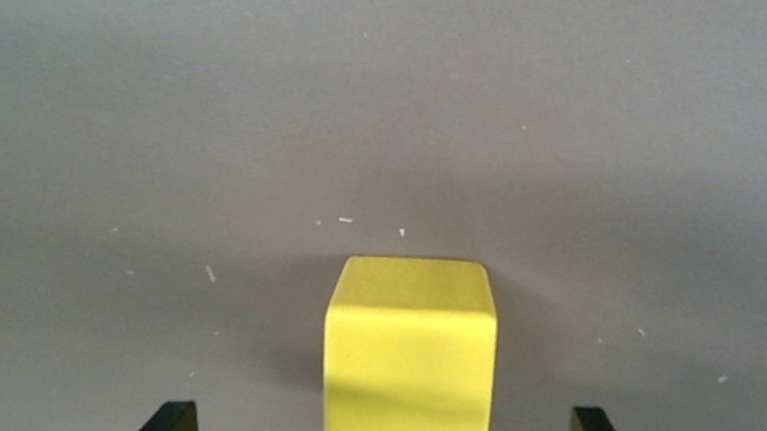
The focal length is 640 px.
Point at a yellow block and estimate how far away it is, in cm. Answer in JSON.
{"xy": [407, 358], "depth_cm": 18.5}
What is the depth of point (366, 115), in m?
0.216
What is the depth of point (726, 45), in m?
0.207
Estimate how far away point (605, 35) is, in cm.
20.7
